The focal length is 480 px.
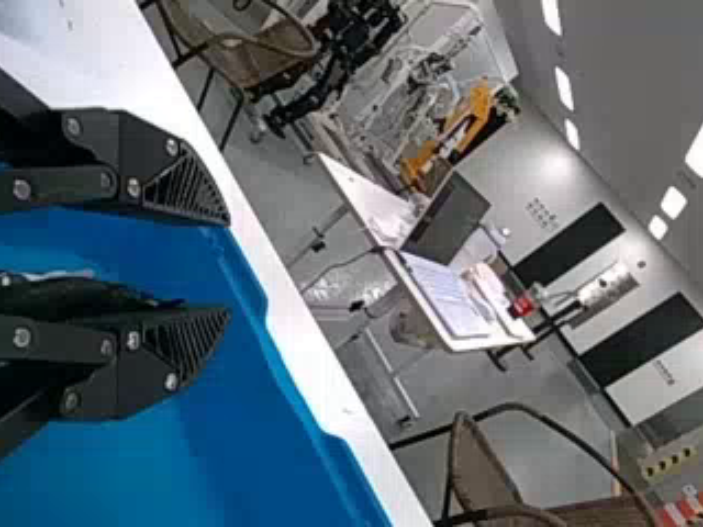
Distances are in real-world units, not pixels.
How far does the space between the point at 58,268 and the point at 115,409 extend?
195 millimetres

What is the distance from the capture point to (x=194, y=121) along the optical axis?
0.58 m

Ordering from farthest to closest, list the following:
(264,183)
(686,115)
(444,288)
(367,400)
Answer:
(686,115)
(264,183)
(367,400)
(444,288)

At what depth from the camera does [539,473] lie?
3.70 m

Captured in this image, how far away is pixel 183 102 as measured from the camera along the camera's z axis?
0.59 m

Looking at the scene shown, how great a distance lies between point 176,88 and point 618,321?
8.82 metres

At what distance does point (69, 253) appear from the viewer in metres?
0.29

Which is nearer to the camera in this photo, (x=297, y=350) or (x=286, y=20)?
(x=297, y=350)

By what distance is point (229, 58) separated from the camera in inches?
81.84

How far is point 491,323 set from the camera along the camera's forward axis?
1438mm

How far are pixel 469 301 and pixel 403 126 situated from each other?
4359mm

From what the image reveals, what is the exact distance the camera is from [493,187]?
26.297 feet

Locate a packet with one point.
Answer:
[73,295]

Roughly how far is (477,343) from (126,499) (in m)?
1.05

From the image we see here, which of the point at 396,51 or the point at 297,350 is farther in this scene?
the point at 396,51

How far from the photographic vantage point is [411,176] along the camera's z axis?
6426 mm

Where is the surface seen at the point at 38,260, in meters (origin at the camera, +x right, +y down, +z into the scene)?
(-0.175, -0.002, 0.278)

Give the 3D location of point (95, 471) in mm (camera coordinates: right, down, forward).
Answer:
(-119, 97, 230)
